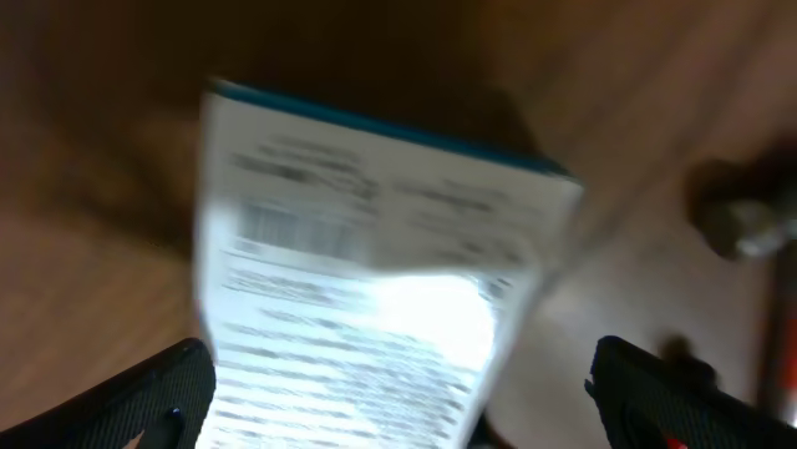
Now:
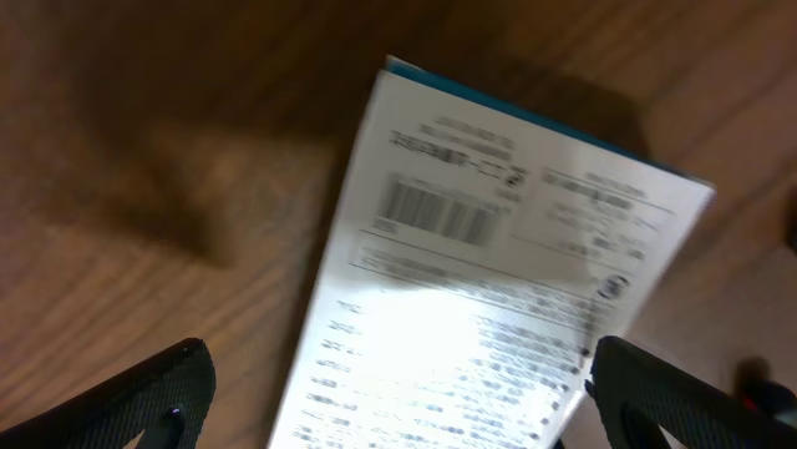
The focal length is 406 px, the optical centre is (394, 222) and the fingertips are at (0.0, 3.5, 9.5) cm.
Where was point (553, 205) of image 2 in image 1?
[415, 214]
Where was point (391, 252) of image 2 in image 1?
[261, 272]
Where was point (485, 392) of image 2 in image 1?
[386, 397]
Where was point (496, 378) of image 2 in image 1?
[395, 384]
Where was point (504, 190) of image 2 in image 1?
[361, 203]
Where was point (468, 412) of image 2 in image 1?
[374, 416]
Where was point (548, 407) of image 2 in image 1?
[453, 408]
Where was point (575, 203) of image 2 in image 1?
[437, 211]
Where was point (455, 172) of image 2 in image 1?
[306, 190]
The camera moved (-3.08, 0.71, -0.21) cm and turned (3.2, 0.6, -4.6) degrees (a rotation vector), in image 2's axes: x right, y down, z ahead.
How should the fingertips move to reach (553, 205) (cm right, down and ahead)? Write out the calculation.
Same point in image 1: (415, 214)
Lens distortion: small
With the camera's turn undone = (415, 214) rotated by (-3.2, -0.6, 4.6) degrees = (410, 238)
Shift in x = 410 - 553 = -143 px
Pixels from centre = 410 - 394 = 16 px
Depth = (focal length · move right - pixels from centre · move ahead) / shift = (406 · (-3.08) - 16 · (-0.21)) / (-143) = (-1250.48 - (-3.36)) / (-143) = -1247.12 / (-143) = 8.7 cm
Right of the camera = (x - centre x) · depth / focal length = (553 - 394) · 8.7 / 406 = 3.4 cm
Down from the camera = (y - centre y) · depth / focal length = (205 - 222) · 8.7 / 406 = -0.4 cm
From the fingertips = (right, down, depth) - fingertips = (3.4, -0.4, 8.7) - (0.0, 3.5, 9.5) = (3.4, -3.9, -0.8) cm
Between the fingers? no
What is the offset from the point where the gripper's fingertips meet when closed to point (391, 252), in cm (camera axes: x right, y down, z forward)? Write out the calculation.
Same point in image 1: (261, 272)
Lens distortion: small
With the camera's turn undone = (261, 272) rotated by (-3.2, -0.6, 4.6) degrees = (251, 284)
Shift in x = 251 - 391 = -140 px
Pixels from centre = 251 - 394 = -143 px
Depth = (focal length · move right - pixels from centre · move ahead) / shift = (406 · (-3.08) - (-143) · (-0.21)) / (-140) = (-1250.48 - 30.03) / (-140) = -1280.51 / (-140) = 9.1 cm
Right of the camera = (x - centre x) · depth / focal length = (391 - 394) · 9.1 / 406 = -0.1 cm
Down from the camera = (y - centre y) · depth / focal length = (252 - 222) · 9.1 / 406 = 0.7 cm
From the fingertips = (right, down, depth) - fingertips = (-0.1, 0.7, 9.1) - (0.0, 3.5, 9.5) = (-0.1, -2.8, -0.4) cm
Between the fingers? no
